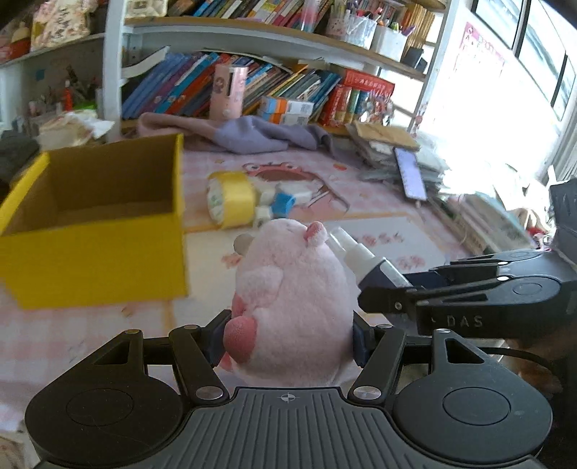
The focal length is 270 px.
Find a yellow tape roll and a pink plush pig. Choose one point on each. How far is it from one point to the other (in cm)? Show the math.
Yellow tape roll: at (231, 197), depth ≈ 34.5 cm
Pink plush pig: at (289, 329), depth ≈ 10.5 cm
Offset across the image ≈ 12.6 cm
Depth offset = 34.5 - 10.5 = 24.0 cm
Total distance = √(offset across the image² + depth offset²) = √(12.6² + 24.0²) = 27.1 cm
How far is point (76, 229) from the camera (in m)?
0.180
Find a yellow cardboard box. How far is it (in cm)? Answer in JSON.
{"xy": [91, 223], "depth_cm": 18.4}
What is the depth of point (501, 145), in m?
1.425
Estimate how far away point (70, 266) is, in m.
0.199
